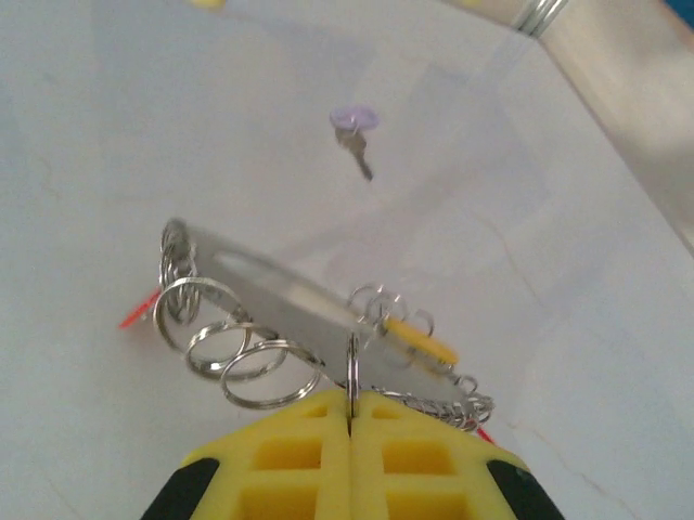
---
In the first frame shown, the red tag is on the left.
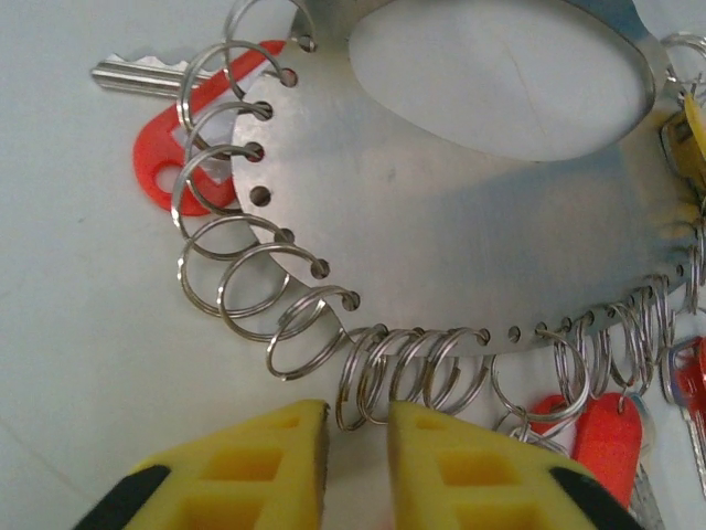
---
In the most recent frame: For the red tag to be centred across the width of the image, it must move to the left.
